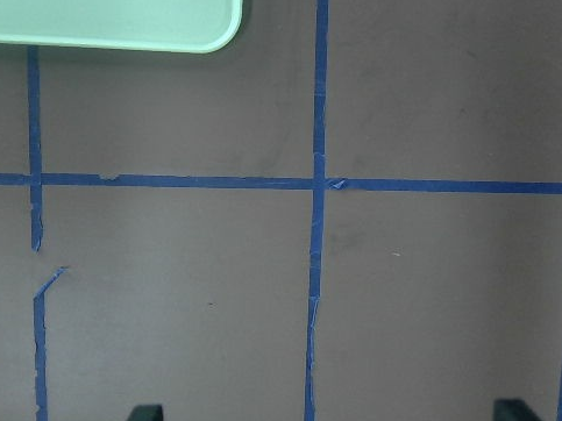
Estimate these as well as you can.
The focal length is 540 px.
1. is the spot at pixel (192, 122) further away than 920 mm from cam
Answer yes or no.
No
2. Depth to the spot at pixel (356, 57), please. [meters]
0.458
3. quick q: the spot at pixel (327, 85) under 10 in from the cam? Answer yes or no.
No
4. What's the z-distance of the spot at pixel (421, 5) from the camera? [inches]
17.9
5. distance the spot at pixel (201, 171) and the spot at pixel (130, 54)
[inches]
4.5
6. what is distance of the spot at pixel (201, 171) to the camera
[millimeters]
464
